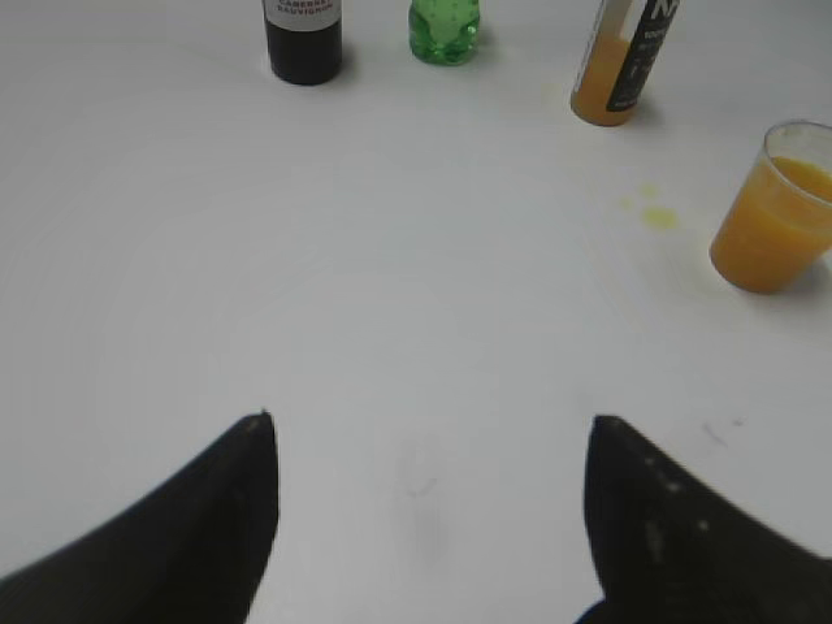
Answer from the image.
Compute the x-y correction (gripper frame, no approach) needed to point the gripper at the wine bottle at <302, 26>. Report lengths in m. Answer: 0.090 m left, 0.091 m up.
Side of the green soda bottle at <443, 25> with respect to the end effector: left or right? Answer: Right.
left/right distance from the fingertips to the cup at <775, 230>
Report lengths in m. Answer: 0.195 m right.
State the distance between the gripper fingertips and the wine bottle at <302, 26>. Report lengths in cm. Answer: 42.3 cm.
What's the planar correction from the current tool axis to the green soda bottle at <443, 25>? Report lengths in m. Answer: 0.014 m right, 0.093 m up.
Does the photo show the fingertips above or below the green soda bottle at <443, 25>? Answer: Below.
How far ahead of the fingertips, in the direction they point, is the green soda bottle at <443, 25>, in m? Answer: 0.439 m.
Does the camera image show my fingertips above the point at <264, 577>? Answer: Yes.
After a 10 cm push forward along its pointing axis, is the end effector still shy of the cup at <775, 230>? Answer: Yes.
